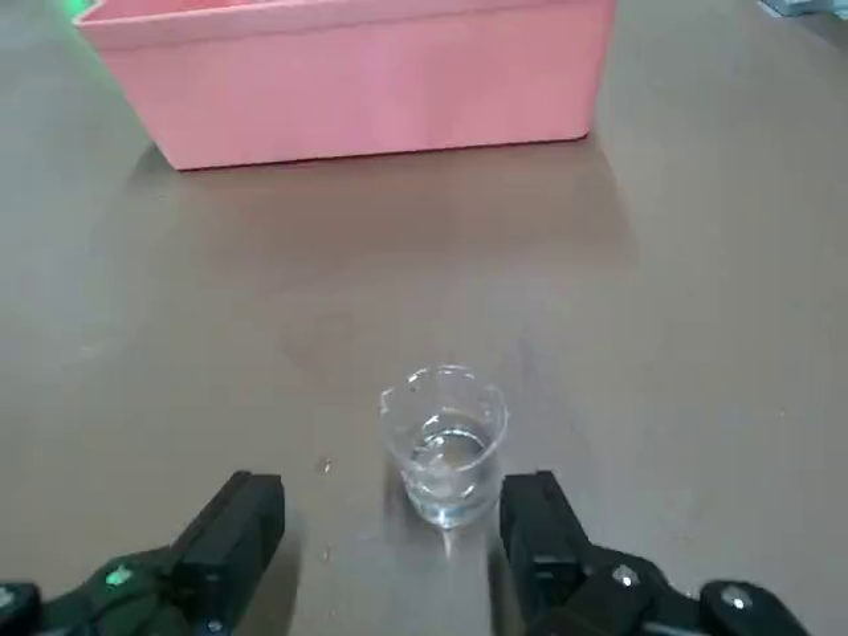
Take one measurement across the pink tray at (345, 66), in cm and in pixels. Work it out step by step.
Physical size ≈ 29.8 cm
Edge pixels: (119, 85), (598, 85)
Size in pixels = 598 − 119 = 479 px
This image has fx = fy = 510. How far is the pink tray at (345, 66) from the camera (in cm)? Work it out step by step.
Distance from the camera = focal length × physical size / size in pixels = 510 × 29.8 / 479 = 31.7 cm
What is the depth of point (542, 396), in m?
0.21
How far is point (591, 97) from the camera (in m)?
0.32
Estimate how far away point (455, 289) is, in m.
0.26
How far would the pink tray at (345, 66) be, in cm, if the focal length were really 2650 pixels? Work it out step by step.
Distance from the camera = focal length × physical size / size in pixels = 2650 × 29.8 / 479 = 164.9 cm
